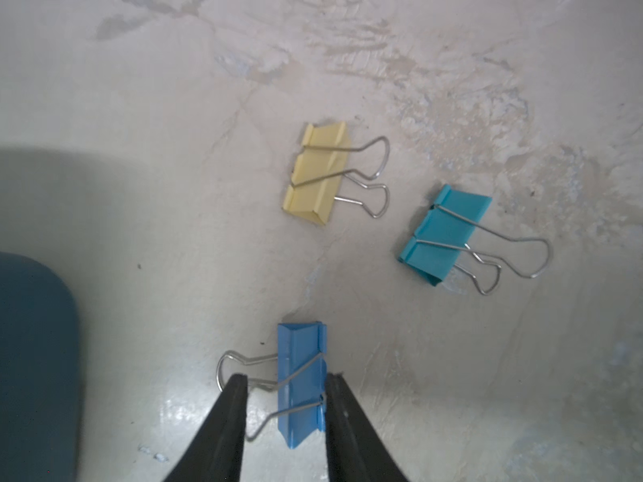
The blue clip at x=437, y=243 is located 11.1 cm from the end effector's fingertips.
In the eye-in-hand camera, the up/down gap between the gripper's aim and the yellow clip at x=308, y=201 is 3.9 cm up.
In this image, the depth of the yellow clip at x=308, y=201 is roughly 14.8 cm.
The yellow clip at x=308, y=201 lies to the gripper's right.
